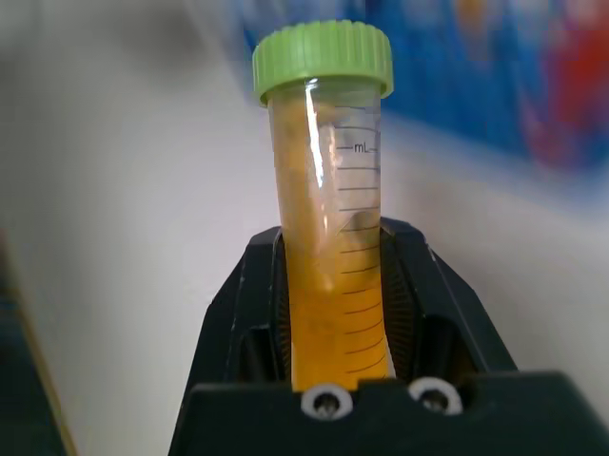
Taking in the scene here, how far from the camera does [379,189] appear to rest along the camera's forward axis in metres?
0.09

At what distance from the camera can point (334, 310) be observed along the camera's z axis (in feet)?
0.30

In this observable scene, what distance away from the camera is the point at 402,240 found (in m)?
0.09

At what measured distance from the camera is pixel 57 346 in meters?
0.18

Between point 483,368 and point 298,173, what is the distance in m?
0.05

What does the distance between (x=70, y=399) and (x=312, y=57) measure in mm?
175

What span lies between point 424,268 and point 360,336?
0.090ft

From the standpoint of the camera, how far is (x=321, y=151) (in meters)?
0.09

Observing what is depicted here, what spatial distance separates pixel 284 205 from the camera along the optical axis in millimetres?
94

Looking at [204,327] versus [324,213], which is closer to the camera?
[204,327]

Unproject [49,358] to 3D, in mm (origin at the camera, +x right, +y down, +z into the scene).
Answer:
(-118, 62, 176)

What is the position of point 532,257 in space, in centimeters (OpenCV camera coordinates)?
(10.2, 1.3, 16.3)

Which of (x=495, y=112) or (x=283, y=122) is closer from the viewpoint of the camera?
(x=283, y=122)

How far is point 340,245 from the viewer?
0.290 feet

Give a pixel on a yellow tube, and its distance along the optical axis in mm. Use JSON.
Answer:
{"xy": [327, 256], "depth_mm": 89}

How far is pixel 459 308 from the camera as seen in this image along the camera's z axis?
6.7 centimetres

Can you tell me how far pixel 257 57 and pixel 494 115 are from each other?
0.14 metres

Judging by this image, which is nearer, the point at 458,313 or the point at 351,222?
the point at 458,313
